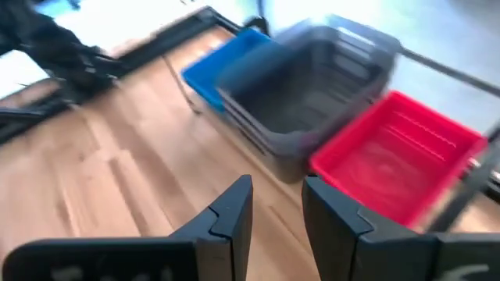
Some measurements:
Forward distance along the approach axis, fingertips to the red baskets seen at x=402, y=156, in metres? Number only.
0.211
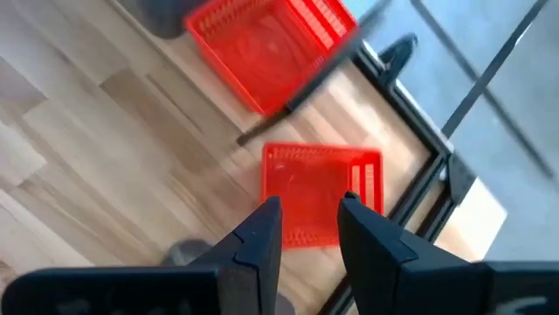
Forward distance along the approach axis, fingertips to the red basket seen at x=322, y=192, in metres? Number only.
0.249
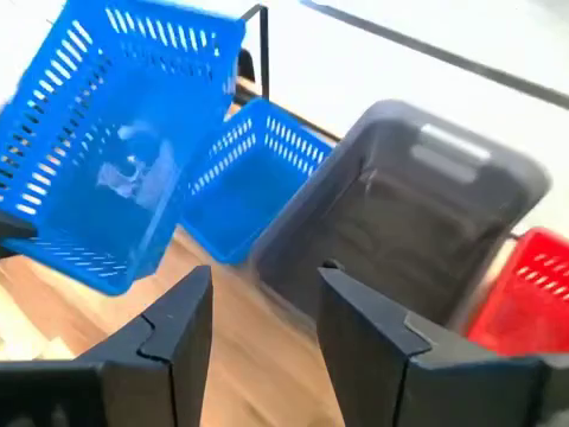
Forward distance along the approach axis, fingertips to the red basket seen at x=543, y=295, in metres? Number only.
0.186
